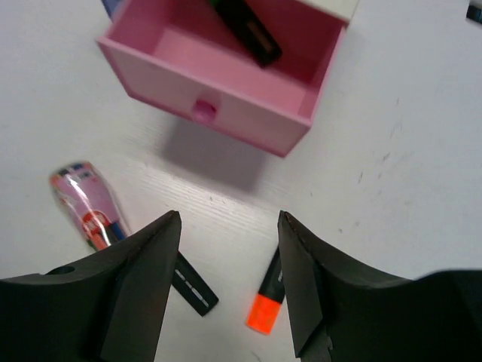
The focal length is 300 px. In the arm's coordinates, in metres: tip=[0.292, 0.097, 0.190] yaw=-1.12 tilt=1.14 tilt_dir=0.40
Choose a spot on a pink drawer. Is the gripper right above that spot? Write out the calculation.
Pink drawer: pixel (168, 35)
Where the gripper would land: (219, 241)
Gap right in the image: about -0.054 m
Gap up in the image: about 0.180 m
Image right, in the arm's axes = (cos(yaw), sin(yaw)) = (cos(-1.12), sin(-1.12)) = (0.436, -0.900)
Image up, in the arm's axes = (-sin(yaw), cos(yaw)) = (0.900, 0.436)
Move = gap right * image right + gap up * image up = -0.054 * (0.436, -0.900) + 0.180 * (0.900, 0.436) = (0.138, 0.127) m
Goal = tip + move = (0.292, 0.097) + (0.138, 0.127) = (0.430, 0.224) m
Length of the move = sqrt(0.138^2 + 0.127^2) = 0.188 m
Lined up (within 0.02 m)? 0.188 >= 0.02, so no
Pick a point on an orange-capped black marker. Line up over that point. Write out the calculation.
Orange-capped black marker: pixel (266, 305)
Where the gripper would land: (219, 241)
Gap right in the image: about 0.050 m
Gap up in the image: about -0.065 m
Image right, in the arm's axes = (cos(yaw), sin(yaw)) = (cos(-1.12), sin(-1.12)) = (0.436, -0.900)
Image up, in the arm's axes = (-sin(yaw), cos(yaw)) = (0.900, 0.436)
Move = gap right * image right + gap up * image up = 0.050 * (0.436, -0.900) + (-0.065) * (0.900, 0.436) = (-0.037, -0.073) m
Goal = tip + move = (0.292, 0.097) + (-0.037, -0.073) = (0.255, 0.024) m
Length of the move = sqrt((-0.037)^2 + (-0.073)^2) = 0.082 m
Lined up already (within 0.02 m)? 0.082 >= 0.02, so no
